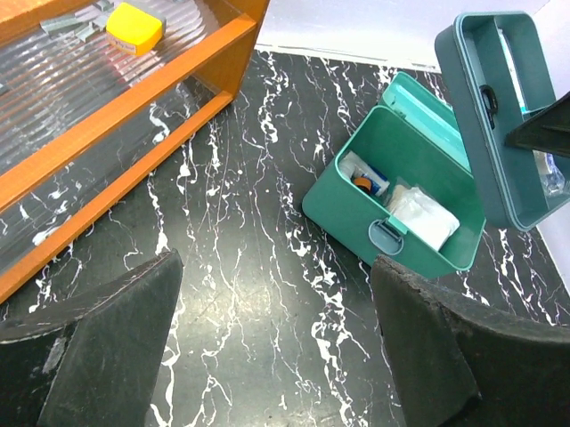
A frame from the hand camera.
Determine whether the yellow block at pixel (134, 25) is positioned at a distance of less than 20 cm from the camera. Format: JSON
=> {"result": false}
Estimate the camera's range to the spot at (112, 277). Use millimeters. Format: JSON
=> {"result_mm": 404}
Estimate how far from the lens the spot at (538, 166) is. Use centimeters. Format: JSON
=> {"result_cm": 36.5}
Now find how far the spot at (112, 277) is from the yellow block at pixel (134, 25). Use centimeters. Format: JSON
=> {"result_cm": 27.3}
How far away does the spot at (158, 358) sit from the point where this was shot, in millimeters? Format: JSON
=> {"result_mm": 123}
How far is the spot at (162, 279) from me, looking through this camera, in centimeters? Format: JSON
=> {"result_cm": 12.5}
